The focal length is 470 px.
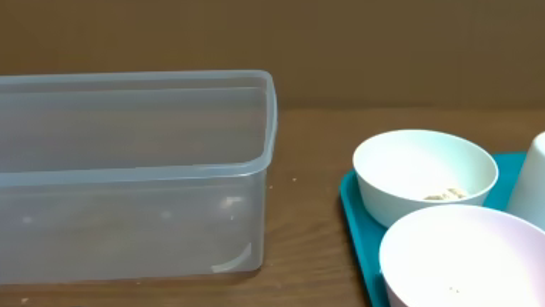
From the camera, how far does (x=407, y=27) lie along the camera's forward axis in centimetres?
56.3

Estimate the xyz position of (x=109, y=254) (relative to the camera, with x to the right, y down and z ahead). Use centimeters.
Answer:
(-11.3, 7.1, 33.4)

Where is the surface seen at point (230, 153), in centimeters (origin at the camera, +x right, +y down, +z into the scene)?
(-4.1, 0.0, 47.1)

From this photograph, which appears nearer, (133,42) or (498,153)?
(498,153)

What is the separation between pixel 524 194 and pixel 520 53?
12.72 inches

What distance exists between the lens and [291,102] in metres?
0.62

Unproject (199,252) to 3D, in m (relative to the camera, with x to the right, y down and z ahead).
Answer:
(-0.051, 0.070, 0.334)

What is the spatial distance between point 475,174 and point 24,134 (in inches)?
16.61

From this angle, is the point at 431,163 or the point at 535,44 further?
the point at 535,44

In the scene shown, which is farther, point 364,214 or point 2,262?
point 364,214

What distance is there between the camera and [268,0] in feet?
1.85

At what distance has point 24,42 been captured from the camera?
0.61 metres

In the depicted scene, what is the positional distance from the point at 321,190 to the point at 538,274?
0.21 metres

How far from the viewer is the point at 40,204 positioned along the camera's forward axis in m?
0.31

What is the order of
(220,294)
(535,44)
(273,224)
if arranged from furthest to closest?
(535,44) > (273,224) > (220,294)

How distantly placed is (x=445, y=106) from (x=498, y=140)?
104mm

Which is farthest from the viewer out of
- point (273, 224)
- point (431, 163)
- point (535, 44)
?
point (535, 44)

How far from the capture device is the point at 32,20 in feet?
1.97

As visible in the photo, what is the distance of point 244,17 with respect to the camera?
575mm

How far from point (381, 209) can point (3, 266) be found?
279 mm

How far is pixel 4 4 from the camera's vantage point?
0.59 metres

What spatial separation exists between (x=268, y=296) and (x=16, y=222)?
0.17m

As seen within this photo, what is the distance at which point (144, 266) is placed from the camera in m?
0.34
